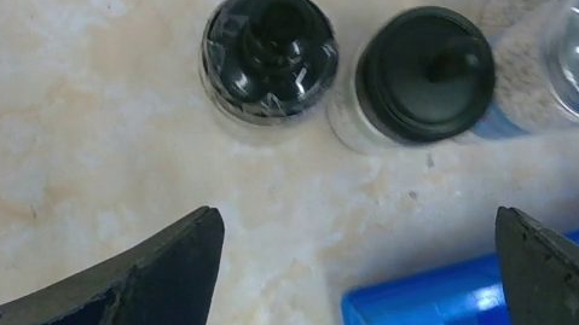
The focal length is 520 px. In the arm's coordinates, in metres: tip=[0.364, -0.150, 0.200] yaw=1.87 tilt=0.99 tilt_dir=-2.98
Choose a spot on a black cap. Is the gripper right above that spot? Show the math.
Black cap: pixel (424, 79)
Where the gripper would land: (296, 213)
Gap right in the image ≈ 0.045 m
Gap up in the image ≈ 0.059 m
Image right, in the arm's axes = (cos(yaw), sin(yaw)) = (cos(1.87), sin(1.87)) = (-0.295, 0.956)
Image up, in the arm's axes = (-sin(yaw), cos(yaw)) = (-0.956, -0.295)
Move = gap right × image right + gap up × image up = 0.045 × (-0.295, 0.956) + 0.059 × (-0.956, -0.295) = (-0.070, 0.026) m
New position = tip + move = (0.364, -0.150) + (-0.070, 0.026) = (0.294, -0.124) m
Length of the move = √((-0.070)² + 0.026²) = 0.075 m
Lined up (within 0.02 m)? 0.075 ≥ 0.02, so no
